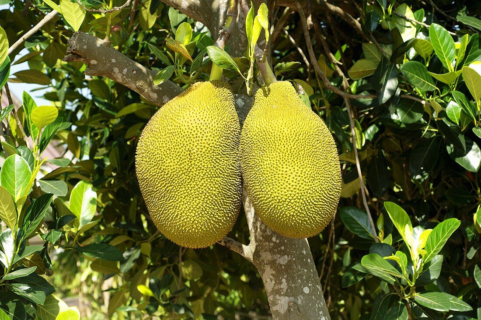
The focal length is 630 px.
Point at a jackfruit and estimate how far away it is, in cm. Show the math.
Pixel: (192, 166)
Edges: (187, 247), (197, 82)
Size in the image = √((197 - 187)² + (247 - 82)²) = 165 px
Real size ≈ 36.2 cm
Distance = focal length · real size / size in the image = 630 · 36.2 / 165 = 138.2 cm
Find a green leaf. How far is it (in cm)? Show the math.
Pixel: (441, 301)
Edges: (414, 297), (472, 308)
Size in the image = √((472 - 414)² + (308 - 297)²) = 59 px
Real size ≈ 14.2 cm
Distance = focal length · real size / size in the image = 630 · 14.2 / 59 = 151.6 cm
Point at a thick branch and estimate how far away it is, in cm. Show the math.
Pixel: (118, 68)
Edges: (68, 41), (172, 97)
Size in the image = √((172 - 68)² + (97 - 41)²) = 118 px
Real size ≈ 29.1 cm
Distance = focal length · real size / size in the image = 630 · 29.1 / 118 = 155.4 cm
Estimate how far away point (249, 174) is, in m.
1.39
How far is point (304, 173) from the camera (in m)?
1.33
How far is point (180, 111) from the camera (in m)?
1.41
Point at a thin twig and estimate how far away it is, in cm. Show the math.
Pixel: (347, 106)
Edges: (299, 4), (378, 241)
Size in the image = √((378 - 299)² + (241 - 4)²) = 250 px
Real size ≈ 71.5 cm
Distance = focal length · real size / size in the image = 630 · 71.5 / 250 = 180.2 cm
